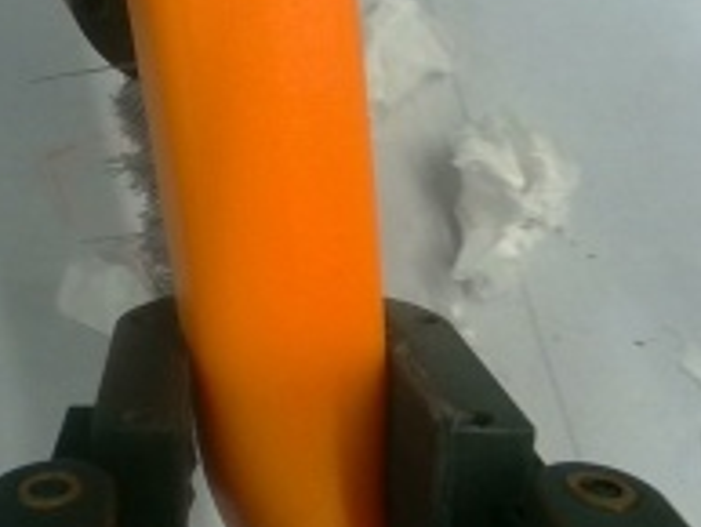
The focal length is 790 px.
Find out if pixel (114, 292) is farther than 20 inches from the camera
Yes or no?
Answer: no
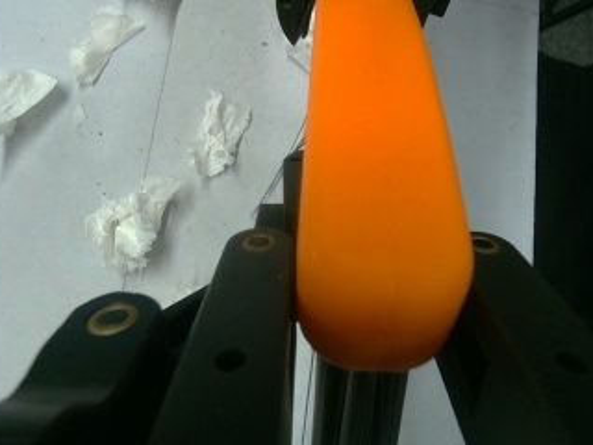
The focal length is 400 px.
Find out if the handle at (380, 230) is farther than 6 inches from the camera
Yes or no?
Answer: no
